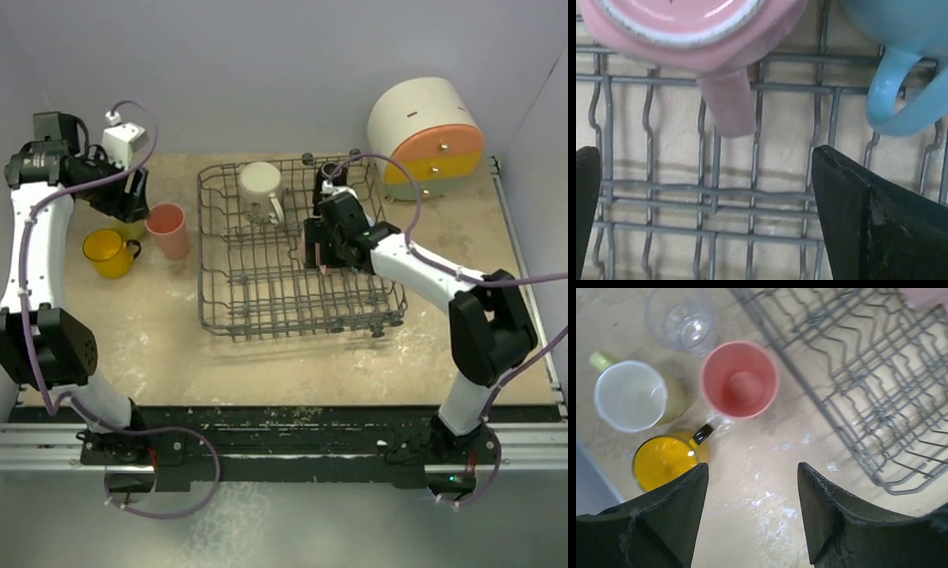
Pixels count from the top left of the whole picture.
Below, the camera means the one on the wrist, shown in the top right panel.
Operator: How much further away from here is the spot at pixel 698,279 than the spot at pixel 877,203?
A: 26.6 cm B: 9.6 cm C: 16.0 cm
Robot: C
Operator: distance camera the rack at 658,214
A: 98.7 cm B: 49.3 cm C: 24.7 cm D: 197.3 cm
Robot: C
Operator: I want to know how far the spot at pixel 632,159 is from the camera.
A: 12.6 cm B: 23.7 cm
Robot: B
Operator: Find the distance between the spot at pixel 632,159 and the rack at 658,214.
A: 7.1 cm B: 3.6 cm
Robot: B
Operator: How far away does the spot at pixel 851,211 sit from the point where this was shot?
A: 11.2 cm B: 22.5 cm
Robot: A
